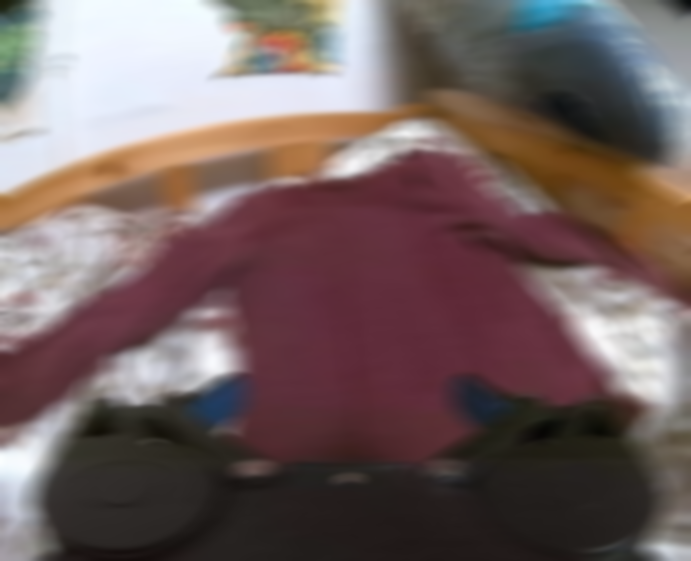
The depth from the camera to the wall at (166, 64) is 15 inches.
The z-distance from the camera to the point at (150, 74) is 14 inches.
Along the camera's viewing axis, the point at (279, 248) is 15 inches out.
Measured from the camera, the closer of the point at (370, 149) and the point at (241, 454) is the point at (241, 454).
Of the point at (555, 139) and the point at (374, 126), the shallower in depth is the point at (555, 139).
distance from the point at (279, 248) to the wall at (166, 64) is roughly 16 inches
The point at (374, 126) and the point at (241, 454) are 25 inches apart.
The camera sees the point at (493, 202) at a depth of 17 inches.
